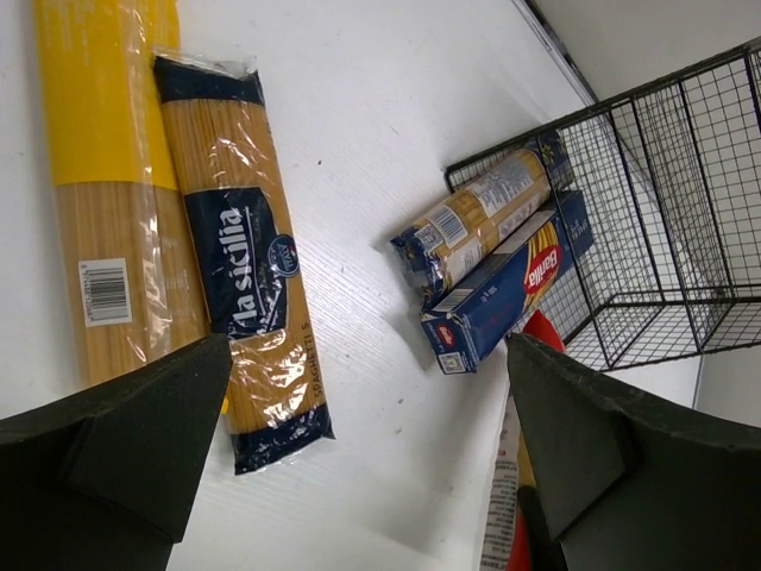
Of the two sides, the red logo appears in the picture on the right.
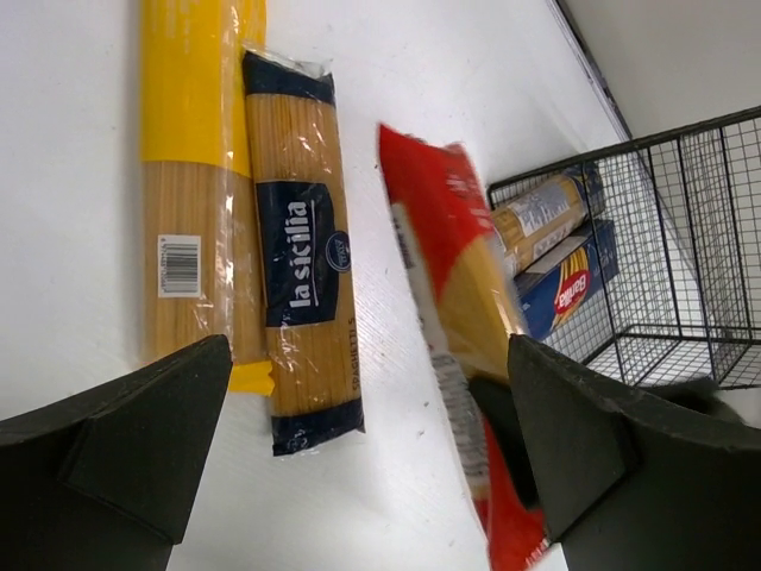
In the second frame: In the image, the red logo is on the right.
